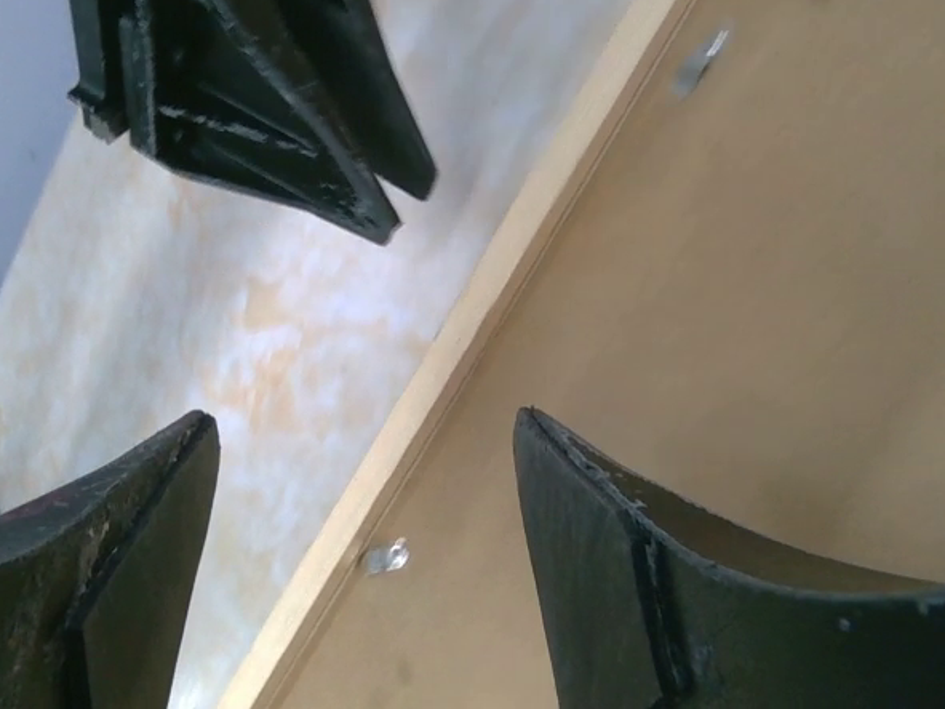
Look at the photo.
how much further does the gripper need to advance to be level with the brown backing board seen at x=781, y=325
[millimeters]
around 37 mm
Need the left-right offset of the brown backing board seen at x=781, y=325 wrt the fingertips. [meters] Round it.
right: 0.11 m
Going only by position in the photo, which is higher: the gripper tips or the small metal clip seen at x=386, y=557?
the gripper tips
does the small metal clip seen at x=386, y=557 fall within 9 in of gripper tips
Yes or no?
yes
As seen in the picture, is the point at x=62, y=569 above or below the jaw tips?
below
